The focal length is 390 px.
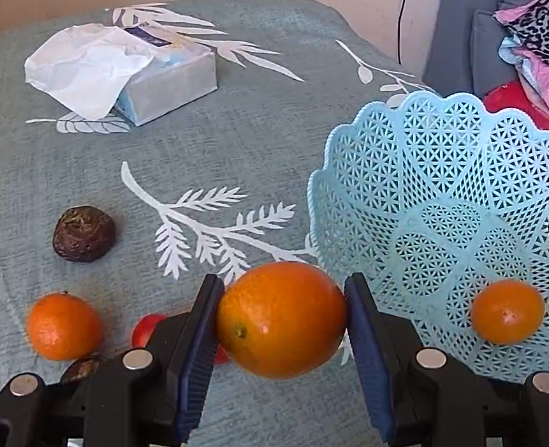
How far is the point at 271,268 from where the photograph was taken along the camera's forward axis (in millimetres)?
108

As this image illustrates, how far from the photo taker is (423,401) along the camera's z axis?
68 mm

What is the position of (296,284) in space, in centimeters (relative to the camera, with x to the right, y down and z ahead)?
(0.6, 1.6, 10.2)

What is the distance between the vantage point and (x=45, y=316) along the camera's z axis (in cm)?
16.4

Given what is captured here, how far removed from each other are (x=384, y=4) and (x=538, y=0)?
0.616 metres

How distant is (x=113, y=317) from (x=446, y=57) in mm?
1541

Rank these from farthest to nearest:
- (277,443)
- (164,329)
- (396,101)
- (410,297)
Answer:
(396,101), (410,297), (277,443), (164,329)

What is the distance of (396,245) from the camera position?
24.7 cm

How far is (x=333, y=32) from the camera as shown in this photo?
0.455 meters

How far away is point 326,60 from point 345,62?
2.2 cm

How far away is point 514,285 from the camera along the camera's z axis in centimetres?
18.8

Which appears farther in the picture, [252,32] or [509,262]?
[252,32]

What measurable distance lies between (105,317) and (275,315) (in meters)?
0.147

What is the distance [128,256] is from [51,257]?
0.054 m

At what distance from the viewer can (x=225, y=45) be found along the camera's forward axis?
0.415 m

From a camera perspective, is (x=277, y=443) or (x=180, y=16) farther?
(x=180, y=16)

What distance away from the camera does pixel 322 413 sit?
0.178 m

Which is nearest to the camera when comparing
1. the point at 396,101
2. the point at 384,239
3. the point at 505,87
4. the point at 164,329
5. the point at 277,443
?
the point at 164,329

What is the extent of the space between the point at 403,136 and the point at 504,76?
1277mm

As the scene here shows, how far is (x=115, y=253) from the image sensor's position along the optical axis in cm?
23.1

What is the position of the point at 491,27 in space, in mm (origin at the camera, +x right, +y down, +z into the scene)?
(774, -677, 1114)

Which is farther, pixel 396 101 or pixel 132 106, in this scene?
pixel 396 101

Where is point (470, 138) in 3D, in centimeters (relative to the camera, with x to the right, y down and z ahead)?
(14.8, -6.2, 26.6)
